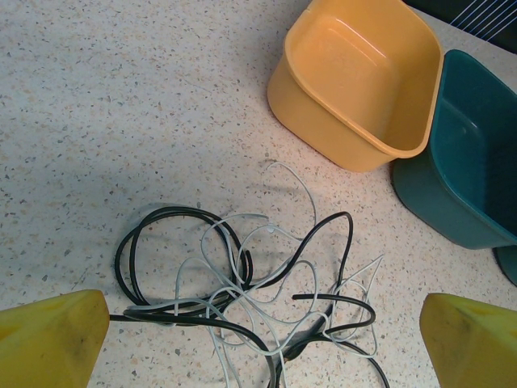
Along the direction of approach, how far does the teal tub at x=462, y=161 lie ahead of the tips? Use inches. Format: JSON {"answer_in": 13.0}
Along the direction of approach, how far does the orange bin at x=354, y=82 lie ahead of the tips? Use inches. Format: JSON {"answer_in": 13.5}
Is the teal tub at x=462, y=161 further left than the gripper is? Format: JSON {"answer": false}
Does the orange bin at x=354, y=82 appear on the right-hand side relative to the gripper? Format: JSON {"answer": true}
